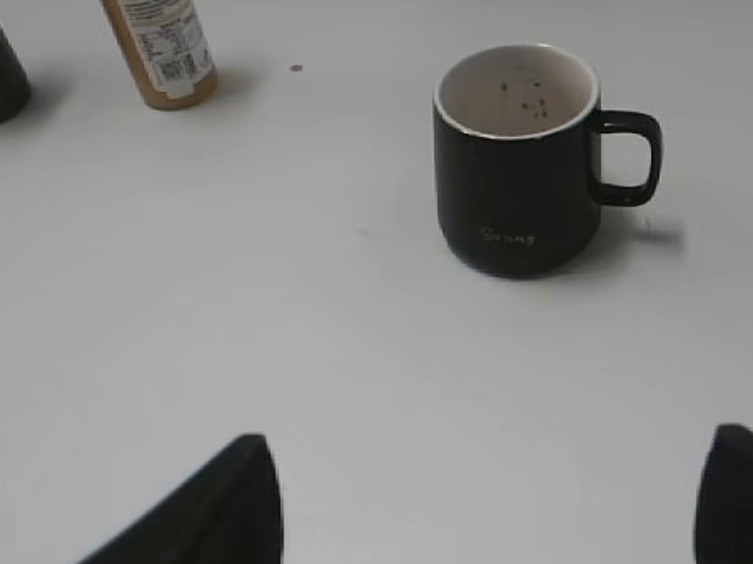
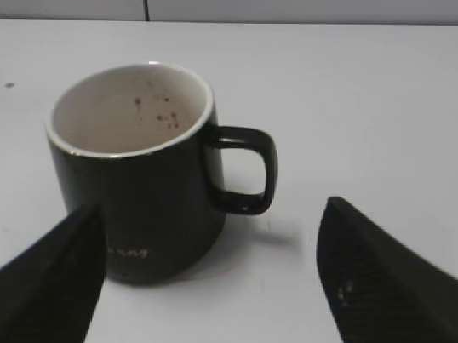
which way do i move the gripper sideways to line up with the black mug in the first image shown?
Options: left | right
right

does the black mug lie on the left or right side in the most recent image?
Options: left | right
left

